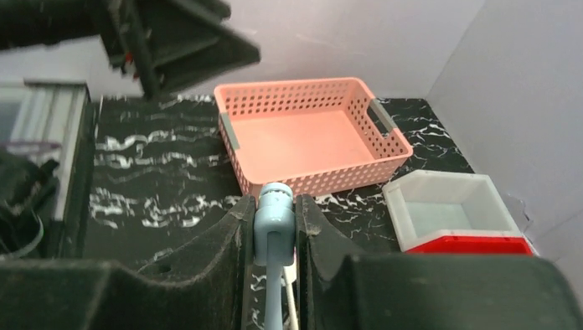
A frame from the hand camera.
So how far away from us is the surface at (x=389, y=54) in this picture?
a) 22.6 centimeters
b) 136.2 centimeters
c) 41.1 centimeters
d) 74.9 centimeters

d

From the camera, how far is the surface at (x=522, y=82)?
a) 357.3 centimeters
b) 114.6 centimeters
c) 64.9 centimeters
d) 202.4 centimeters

c

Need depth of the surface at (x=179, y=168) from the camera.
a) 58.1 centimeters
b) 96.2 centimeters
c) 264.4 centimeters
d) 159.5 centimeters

a

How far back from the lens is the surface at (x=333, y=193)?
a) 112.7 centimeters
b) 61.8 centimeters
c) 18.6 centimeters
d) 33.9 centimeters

b

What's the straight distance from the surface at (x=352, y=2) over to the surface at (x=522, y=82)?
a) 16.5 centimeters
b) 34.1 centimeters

b

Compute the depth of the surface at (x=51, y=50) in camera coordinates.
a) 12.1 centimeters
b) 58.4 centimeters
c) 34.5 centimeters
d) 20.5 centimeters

b

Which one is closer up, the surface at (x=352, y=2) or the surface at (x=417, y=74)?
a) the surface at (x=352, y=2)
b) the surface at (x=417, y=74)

a

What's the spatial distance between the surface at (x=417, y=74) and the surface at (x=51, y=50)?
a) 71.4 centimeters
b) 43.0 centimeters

a

